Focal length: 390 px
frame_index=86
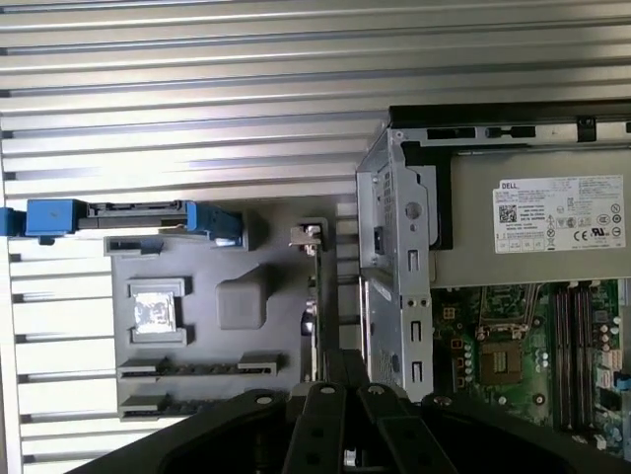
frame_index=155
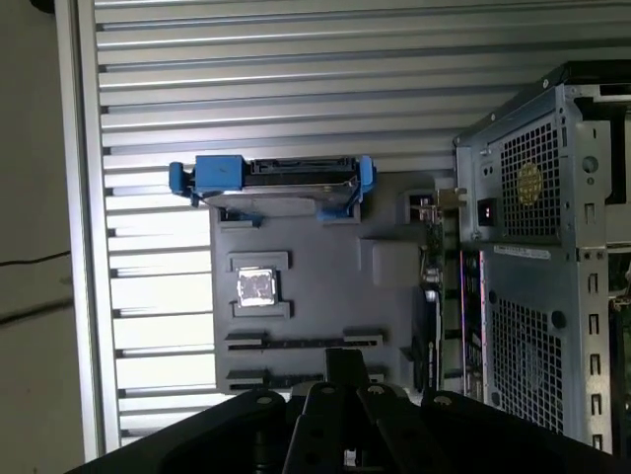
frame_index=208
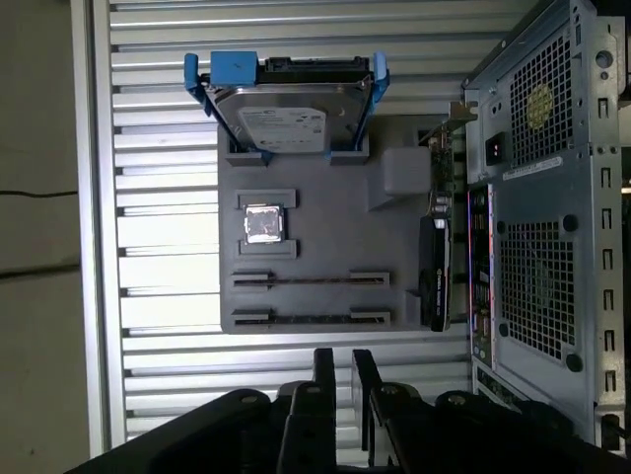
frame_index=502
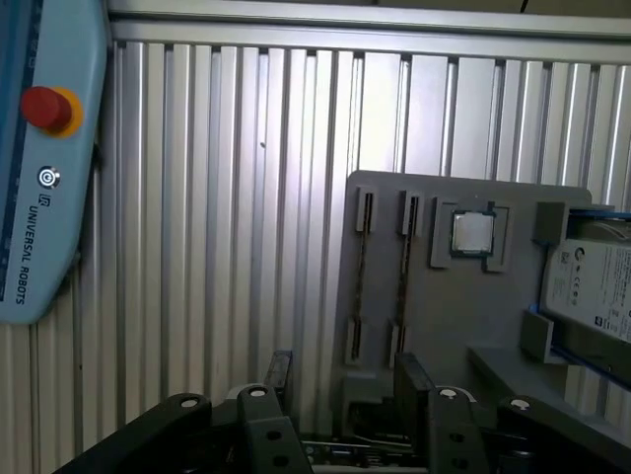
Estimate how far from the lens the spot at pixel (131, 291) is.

34.0 cm

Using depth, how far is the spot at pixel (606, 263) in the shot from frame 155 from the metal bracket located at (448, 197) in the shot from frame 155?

9.3 cm

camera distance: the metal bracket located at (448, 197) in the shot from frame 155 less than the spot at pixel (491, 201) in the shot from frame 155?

Yes

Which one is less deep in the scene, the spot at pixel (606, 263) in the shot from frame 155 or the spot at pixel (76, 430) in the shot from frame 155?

The spot at pixel (606, 263) in the shot from frame 155

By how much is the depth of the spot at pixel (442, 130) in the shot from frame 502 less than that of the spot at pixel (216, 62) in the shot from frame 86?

5.0 cm

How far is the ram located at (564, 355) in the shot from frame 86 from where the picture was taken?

36.5 cm

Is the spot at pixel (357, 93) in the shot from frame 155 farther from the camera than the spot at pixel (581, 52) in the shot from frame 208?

Yes

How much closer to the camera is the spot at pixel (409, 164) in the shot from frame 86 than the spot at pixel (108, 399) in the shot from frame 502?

14.0 cm

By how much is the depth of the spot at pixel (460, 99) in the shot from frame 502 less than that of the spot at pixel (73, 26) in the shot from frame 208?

5.2 cm

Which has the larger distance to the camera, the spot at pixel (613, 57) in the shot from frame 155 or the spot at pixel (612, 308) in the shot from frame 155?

The spot at pixel (613, 57) in the shot from frame 155

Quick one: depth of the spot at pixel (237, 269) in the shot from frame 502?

33.8 cm

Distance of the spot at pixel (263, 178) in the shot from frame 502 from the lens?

33.2 cm

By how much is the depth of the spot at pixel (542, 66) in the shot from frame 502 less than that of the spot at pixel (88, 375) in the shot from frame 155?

5.3 cm

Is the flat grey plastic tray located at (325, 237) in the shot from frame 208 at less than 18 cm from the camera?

No

